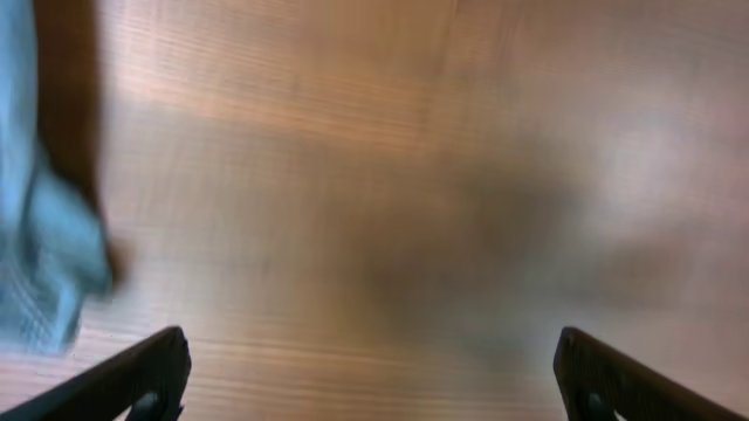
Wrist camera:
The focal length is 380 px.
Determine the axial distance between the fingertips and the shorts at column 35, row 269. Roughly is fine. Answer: The approach-axis offset between the TCP and the shorts at column 35, row 269 is 8 cm.
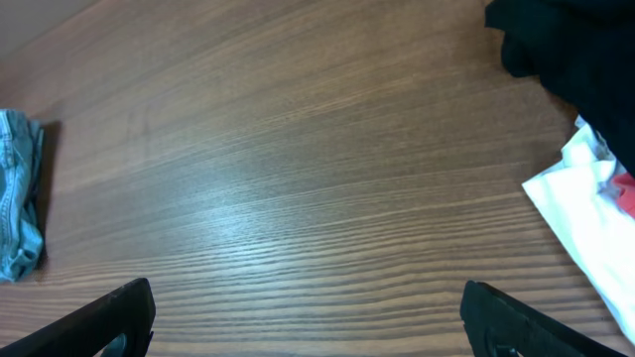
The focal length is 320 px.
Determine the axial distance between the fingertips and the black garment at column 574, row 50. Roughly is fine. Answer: The approach-axis offset between the TCP and the black garment at column 574, row 50 is 19 cm.
